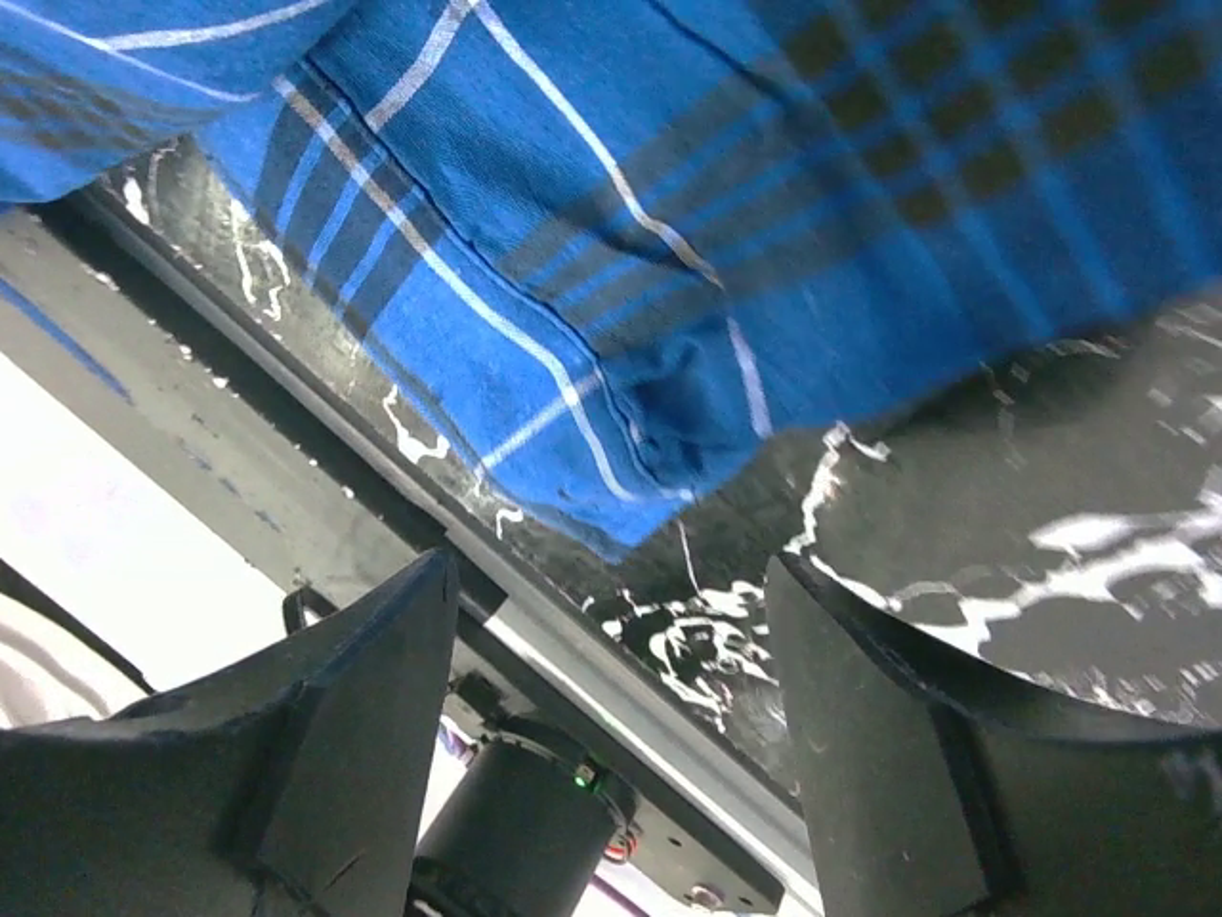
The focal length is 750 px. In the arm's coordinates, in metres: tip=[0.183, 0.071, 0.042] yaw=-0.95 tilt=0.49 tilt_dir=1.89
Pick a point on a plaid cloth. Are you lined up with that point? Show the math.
Plaid cloth: at (638, 237)
Where the gripper would land: (652, 501)
Offset right in the image: about -0.010 m
Offset up in the image: about 0.053 m
Image right, in the arm's axes = (cos(yaw), sin(yaw)) = (cos(-0.95), sin(-0.95)) = (0.582, -0.813)
Image up, in the arm's axes = (-sin(yaw), cos(yaw)) = (0.813, 0.582)
Move = offset right * image right + offset up * image up = -0.010 * (0.582, -0.813) + 0.053 * (0.813, 0.582) = (0.037, 0.039) m
New position = tip + move = (0.183, 0.071) + (0.037, 0.039) = (0.220, 0.110) m
Distance to move = sqrt(0.037^2 + 0.039^2) = 0.054 m
Lined up (within 0.02 m)? 0.054 >= 0.02, so no
